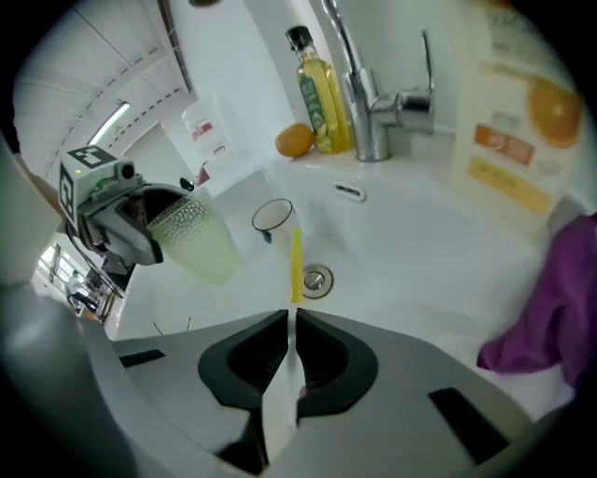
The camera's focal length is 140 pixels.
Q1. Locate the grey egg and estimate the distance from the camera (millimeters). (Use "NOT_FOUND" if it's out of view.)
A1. NOT_FOUND

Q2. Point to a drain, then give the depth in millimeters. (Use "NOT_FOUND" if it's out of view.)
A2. [317, 278], 230 mm

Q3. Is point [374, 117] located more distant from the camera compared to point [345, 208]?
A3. no

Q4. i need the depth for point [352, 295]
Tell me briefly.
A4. Approximately 193 mm.

